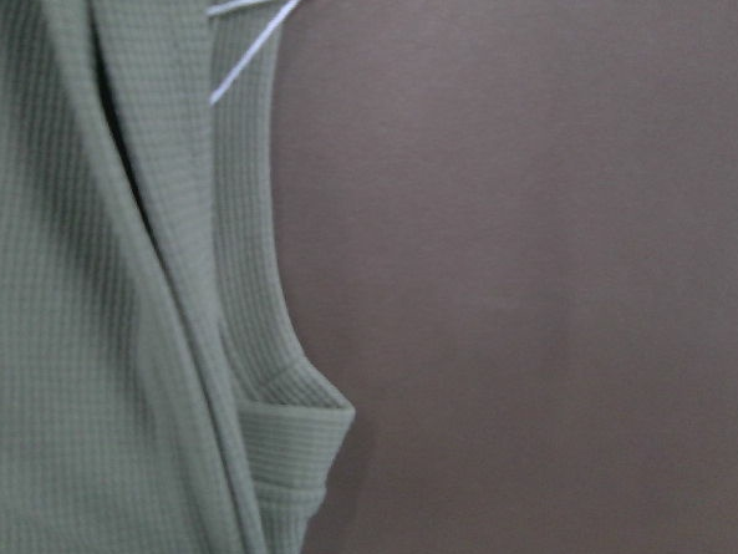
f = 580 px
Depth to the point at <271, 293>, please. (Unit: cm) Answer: ~14.0 centimeters
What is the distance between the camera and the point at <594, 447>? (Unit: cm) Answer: ~16.9 centimeters
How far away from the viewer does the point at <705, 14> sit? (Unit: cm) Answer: ~17.3 centimeters
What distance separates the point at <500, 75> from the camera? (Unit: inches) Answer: ~6.1 inches
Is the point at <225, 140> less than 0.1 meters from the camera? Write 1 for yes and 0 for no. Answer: 0
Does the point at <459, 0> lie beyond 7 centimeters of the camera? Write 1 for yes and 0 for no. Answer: 1
